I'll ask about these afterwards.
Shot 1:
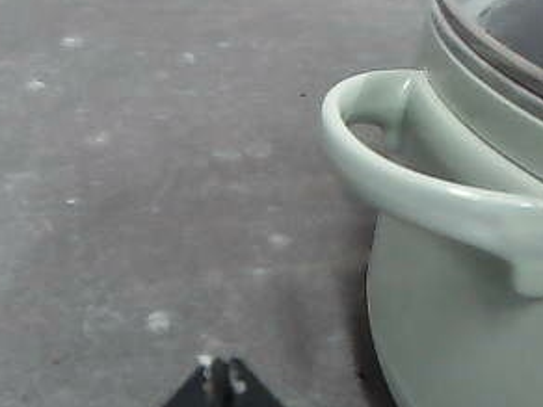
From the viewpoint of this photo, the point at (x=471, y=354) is 22cm away.
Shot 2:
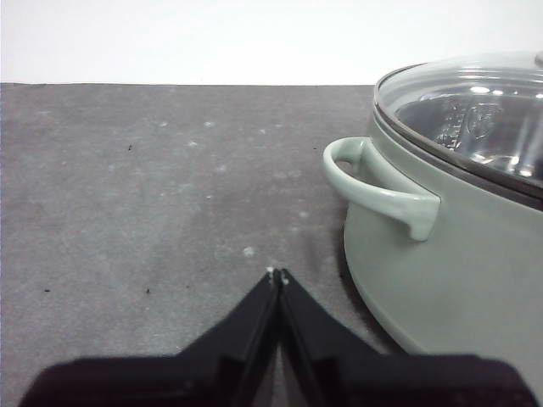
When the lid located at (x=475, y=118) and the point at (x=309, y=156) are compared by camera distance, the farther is the point at (x=309, y=156).
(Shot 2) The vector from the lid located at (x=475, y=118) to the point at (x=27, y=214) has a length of 41cm.
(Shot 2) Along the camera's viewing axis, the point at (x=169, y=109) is 62cm out.
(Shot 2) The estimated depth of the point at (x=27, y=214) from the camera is 37cm.
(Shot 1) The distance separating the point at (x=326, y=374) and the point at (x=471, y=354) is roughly 9cm.
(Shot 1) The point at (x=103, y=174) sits 42cm from the camera.
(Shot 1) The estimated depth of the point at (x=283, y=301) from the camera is 34cm.
